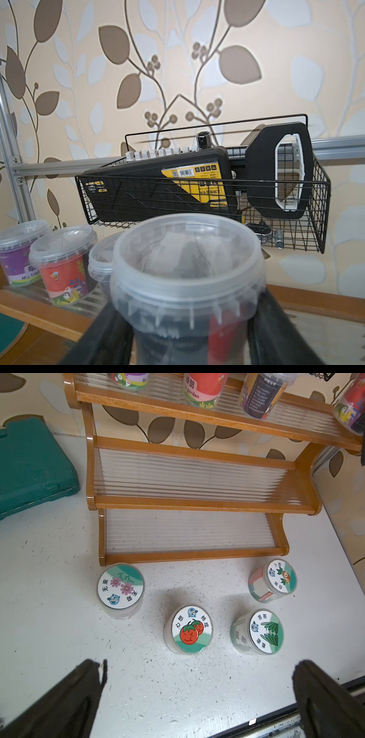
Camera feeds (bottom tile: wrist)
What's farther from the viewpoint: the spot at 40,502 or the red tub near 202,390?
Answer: The spot at 40,502.
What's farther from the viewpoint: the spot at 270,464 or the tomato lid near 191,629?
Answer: The spot at 270,464.
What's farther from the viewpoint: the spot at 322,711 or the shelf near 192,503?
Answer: The shelf near 192,503.
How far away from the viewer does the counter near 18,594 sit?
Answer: 41.2 centimeters.
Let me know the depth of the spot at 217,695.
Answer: 41.1 centimeters.
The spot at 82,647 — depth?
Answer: 39.8 centimeters.
